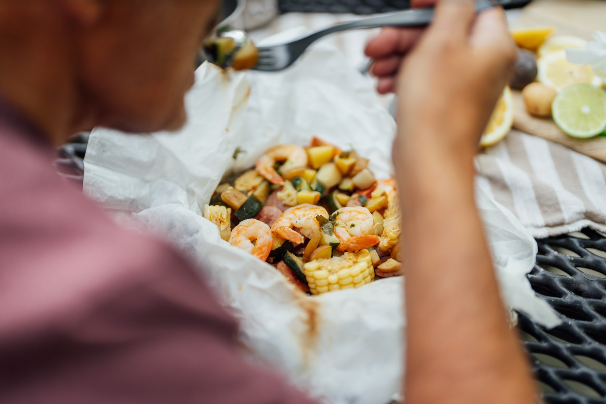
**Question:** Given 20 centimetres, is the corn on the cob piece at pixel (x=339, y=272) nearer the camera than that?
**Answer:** No.

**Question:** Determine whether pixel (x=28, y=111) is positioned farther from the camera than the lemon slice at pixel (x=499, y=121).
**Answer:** No.

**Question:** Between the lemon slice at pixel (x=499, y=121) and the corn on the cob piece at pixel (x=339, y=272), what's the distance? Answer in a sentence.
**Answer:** The real-world distance between the lemon slice at pixel (x=499, y=121) and the corn on the cob piece at pixel (x=339, y=272) is approximately 211 millimetres.

